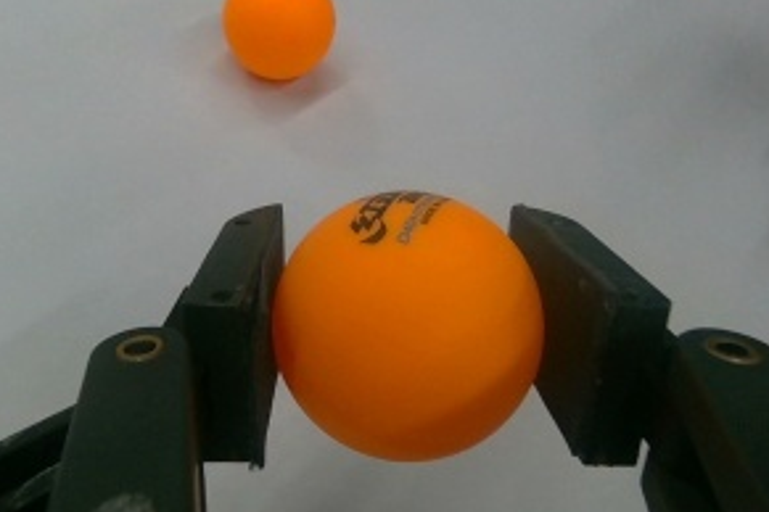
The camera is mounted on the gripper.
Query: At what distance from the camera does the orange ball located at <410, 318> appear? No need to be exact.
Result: 8 cm
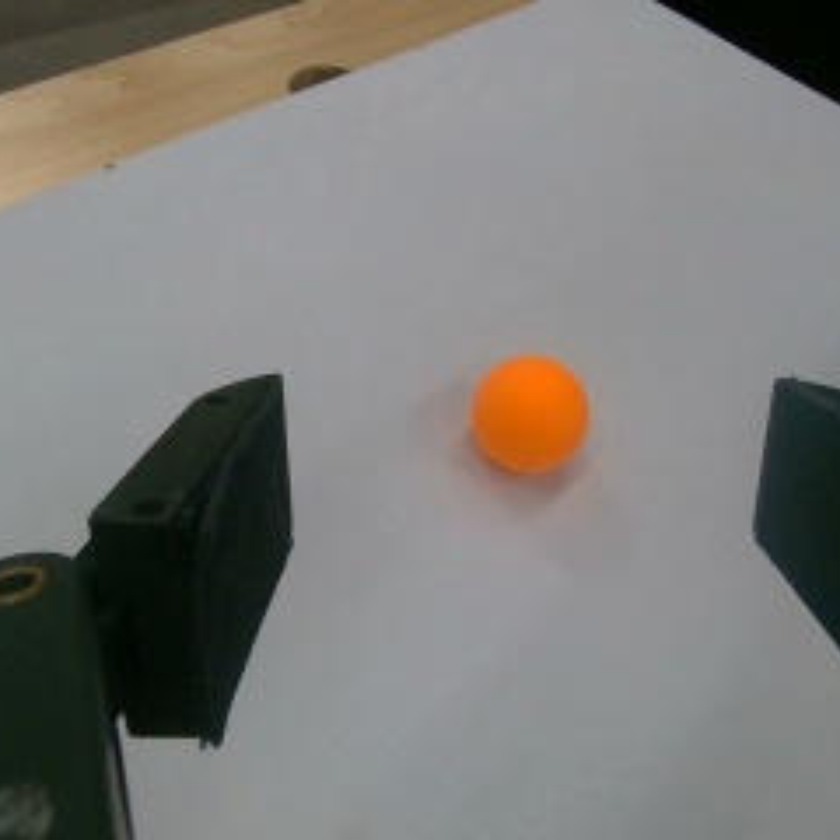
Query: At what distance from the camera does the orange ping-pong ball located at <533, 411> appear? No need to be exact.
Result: 25 cm
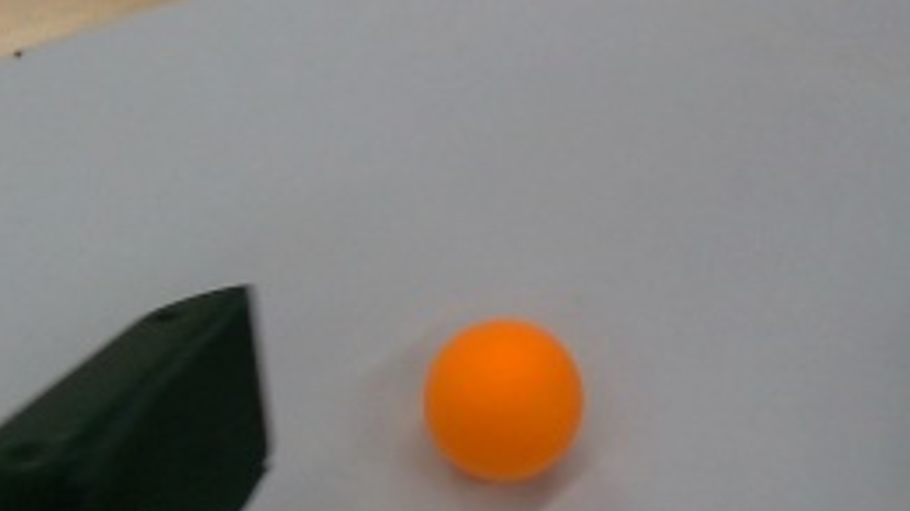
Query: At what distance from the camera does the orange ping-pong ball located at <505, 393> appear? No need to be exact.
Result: 18 cm
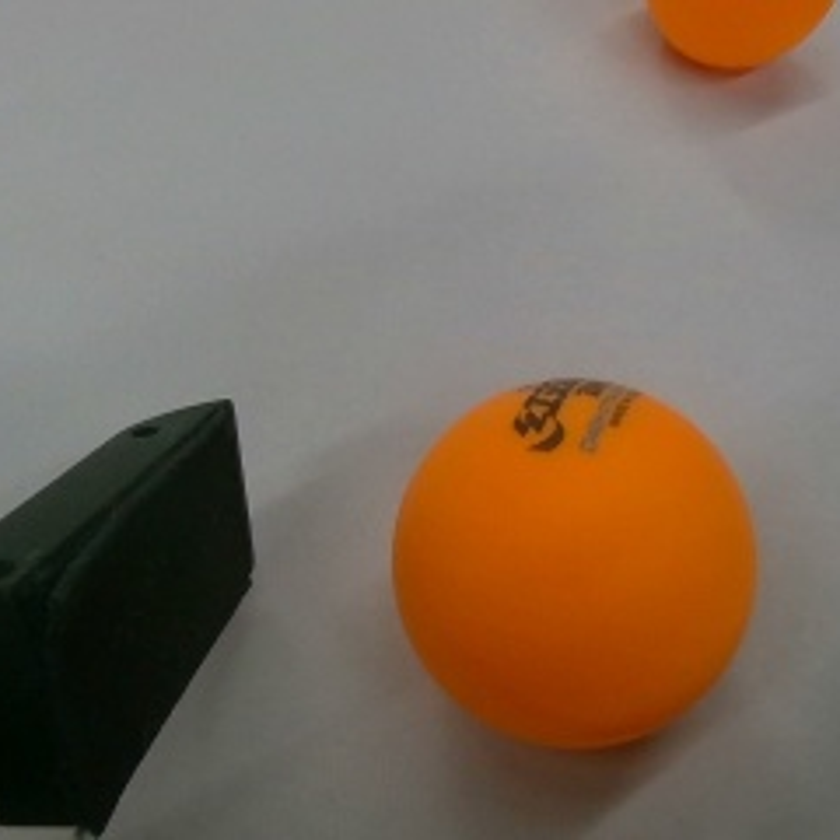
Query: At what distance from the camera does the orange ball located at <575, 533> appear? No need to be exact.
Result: 7 cm
